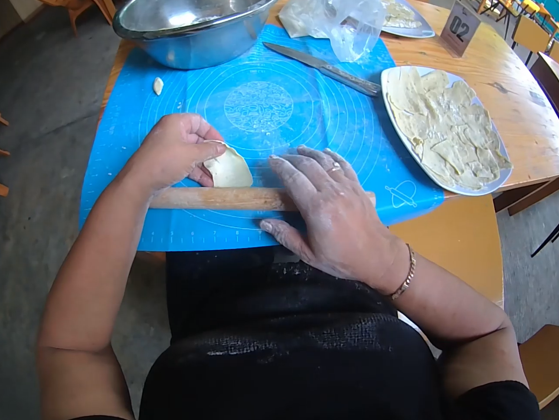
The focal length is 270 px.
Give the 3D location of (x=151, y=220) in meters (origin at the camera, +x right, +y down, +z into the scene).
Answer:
(-0.151, 0.012, 0.290)

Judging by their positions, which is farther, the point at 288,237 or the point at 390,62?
the point at 390,62

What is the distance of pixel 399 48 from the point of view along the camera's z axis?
41.4 centimetres

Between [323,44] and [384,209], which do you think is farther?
[323,44]

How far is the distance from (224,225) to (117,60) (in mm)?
413

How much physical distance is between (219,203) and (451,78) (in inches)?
18.12

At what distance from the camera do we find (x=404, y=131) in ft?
1.080

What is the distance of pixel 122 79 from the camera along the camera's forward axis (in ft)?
1.223

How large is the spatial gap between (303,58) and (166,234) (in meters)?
0.335

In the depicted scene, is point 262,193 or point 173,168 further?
point 262,193

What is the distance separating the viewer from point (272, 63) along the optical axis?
374mm

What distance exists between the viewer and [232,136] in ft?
1.092

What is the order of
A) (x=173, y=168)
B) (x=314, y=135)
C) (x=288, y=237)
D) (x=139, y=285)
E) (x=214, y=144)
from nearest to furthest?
(x=173, y=168) → (x=288, y=237) → (x=214, y=144) → (x=314, y=135) → (x=139, y=285)

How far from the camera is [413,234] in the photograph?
60.8 centimetres

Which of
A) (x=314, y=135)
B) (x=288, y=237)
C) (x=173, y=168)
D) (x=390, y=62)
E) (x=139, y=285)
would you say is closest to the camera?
(x=173, y=168)

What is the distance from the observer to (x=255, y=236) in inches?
11.64

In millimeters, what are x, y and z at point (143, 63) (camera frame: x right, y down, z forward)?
(-236, -267, 381)

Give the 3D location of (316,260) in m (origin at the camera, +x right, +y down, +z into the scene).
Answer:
(0.035, 0.047, 0.246)

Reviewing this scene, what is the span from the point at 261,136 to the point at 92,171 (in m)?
0.248

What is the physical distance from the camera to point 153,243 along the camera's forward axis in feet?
0.918

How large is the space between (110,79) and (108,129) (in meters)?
0.137

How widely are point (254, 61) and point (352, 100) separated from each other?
16.3 cm

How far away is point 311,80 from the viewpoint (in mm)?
367
